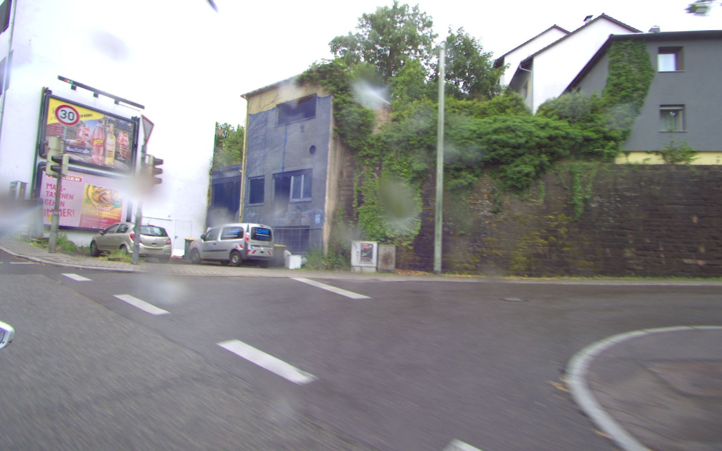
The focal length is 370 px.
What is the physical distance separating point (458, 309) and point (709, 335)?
386 centimetres

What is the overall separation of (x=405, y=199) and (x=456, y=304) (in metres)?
10.4

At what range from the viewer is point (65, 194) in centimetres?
1693

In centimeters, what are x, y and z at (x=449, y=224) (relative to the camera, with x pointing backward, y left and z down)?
(-1752, -409, -50)

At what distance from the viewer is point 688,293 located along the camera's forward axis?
35.6ft

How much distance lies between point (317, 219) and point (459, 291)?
30.9 feet

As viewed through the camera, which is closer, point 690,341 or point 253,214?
point 690,341

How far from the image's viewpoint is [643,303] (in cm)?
858

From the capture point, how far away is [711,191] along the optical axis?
16.5 metres

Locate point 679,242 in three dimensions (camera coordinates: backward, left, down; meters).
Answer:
(-16.06, -13.71, 0.30)

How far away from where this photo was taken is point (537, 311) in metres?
7.79

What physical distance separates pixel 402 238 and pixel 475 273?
11.9 feet

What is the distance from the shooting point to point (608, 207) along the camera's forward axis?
1680 centimetres

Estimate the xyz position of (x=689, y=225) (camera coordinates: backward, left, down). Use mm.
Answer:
(-16210, -14292, -438)

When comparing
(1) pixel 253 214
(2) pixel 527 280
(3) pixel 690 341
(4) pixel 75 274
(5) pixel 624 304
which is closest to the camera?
(3) pixel 690 341

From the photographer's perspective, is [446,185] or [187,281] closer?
[187,281]

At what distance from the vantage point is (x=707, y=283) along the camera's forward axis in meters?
13.8

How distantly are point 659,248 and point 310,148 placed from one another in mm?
16532

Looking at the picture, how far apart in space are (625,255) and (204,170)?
75.7 ft

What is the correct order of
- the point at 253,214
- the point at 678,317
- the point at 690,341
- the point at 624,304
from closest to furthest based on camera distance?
the point at 690,341 → the point at 678,317 → the point at 624,304 → the point at 253,214

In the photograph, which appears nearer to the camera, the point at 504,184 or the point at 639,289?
the point at 639,289

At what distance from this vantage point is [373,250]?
1680 cm

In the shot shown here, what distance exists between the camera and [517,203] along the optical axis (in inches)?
685
